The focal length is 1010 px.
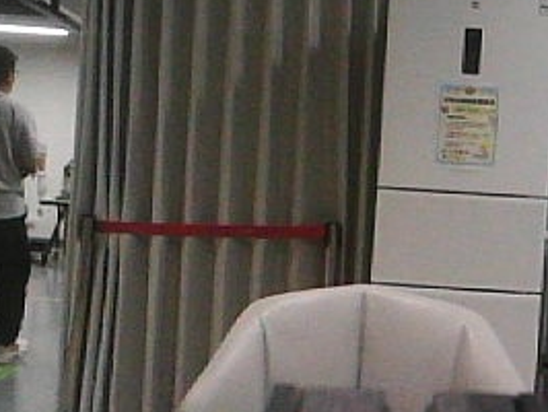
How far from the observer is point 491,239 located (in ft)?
10.143

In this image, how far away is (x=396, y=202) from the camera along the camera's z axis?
3150 millimetres

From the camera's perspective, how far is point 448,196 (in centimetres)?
311.7

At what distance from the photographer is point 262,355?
1360mm

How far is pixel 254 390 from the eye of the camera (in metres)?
1.333

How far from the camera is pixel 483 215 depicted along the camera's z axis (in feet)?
10.152

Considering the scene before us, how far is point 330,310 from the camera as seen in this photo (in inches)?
55.99
